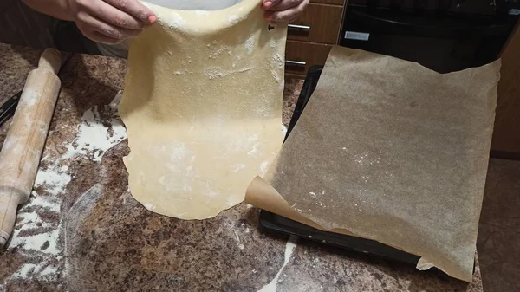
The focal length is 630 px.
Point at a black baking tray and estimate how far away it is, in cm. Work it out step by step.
Position in the image: (321, 235)
Endpoints: (308, 72), (353, 250)
Span in the image = sqrt((353 - 308)^2 + (250 - 72)^2) = 184 px
True span ≈ 26.1 cm
Depth = focal length * true span / span in the image = 630 * 26.1 / 184 = 89.4 cm
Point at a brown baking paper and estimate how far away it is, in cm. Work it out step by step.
Position in the image: (390, 158)
Endpoints: (255, 178), (487, 154)
Span in the image = sqrt((487 - 255)^2 + (178 - 154)^2) = 233 px
True span ≈ 37.5 cm
Depth = focal length * true span / span in the image = 630 * 37.5 / 233 = 101.4 cm
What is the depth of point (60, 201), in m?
0.932
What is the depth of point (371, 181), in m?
0.977
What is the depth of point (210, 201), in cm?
94.5
